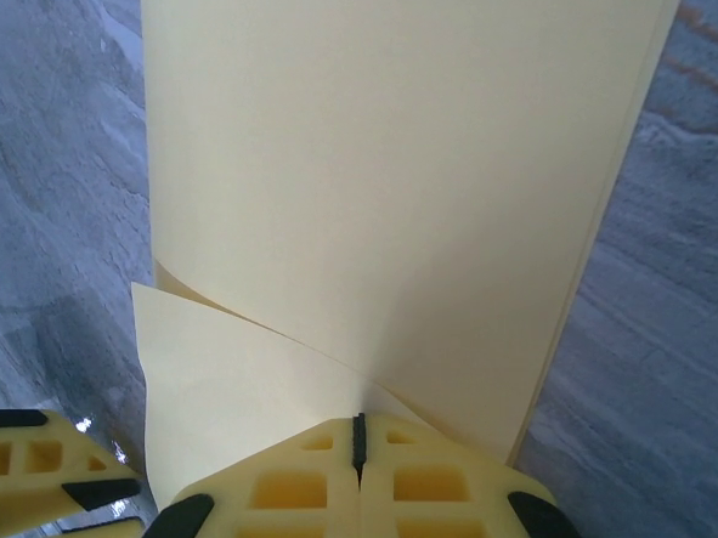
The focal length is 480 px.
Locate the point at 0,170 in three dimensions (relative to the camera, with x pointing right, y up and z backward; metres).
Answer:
(-0.131, 0.036, -0.170)

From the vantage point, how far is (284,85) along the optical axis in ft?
0.276

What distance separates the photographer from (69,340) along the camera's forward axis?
0.573 ft

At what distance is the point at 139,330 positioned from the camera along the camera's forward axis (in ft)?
0.458

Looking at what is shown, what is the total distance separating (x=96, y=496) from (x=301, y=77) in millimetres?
154

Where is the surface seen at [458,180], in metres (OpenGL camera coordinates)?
(0.015, 0.013, -0.070)

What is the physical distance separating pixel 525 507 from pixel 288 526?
30 millimetres

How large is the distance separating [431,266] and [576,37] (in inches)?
1.47

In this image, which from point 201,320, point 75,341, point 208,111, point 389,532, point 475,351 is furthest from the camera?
point 75,341

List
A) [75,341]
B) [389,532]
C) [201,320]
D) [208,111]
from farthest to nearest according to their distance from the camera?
[75,341]
[201,320]
[208,111]
[389,532]

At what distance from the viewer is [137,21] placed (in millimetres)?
103

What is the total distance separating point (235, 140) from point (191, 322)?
0.165 feet

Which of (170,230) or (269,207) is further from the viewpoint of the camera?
(170,230)

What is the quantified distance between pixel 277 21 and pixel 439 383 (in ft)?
0.226

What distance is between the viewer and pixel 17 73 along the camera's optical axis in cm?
14.2

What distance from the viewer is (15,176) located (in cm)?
16.4

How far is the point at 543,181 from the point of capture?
6.3 cm

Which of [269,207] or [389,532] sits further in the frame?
[269,207]

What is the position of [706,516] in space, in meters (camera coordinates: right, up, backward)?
(0.046, -0.033, -0.063)

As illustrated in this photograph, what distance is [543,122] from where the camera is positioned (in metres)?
0.061

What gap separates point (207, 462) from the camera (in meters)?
0.136

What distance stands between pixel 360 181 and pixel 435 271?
2.0cm

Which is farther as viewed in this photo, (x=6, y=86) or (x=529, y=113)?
(x=6, y=86)
